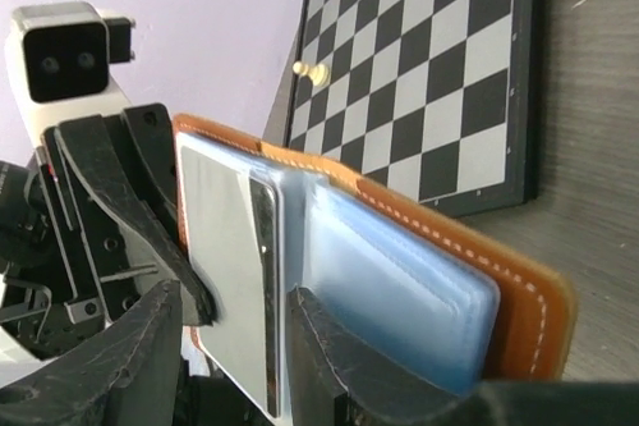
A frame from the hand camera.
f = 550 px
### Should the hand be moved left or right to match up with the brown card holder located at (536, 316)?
Right

